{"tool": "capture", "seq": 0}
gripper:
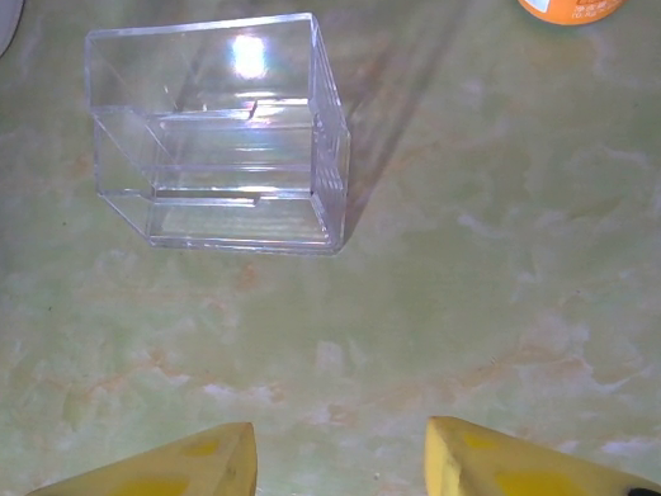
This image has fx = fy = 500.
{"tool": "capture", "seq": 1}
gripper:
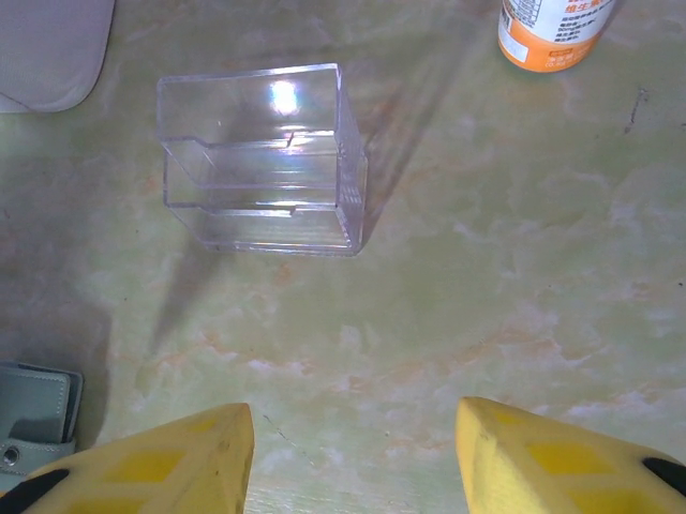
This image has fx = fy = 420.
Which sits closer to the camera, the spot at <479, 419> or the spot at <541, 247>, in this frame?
the spot at <479, 419>
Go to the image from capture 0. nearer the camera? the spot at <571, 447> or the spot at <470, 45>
the spot at <571, 447>
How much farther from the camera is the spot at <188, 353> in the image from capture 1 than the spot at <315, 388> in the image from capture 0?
38 millimetres
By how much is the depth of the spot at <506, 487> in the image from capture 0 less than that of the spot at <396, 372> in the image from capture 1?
164 millimetres
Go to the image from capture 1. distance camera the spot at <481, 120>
239 millimetres
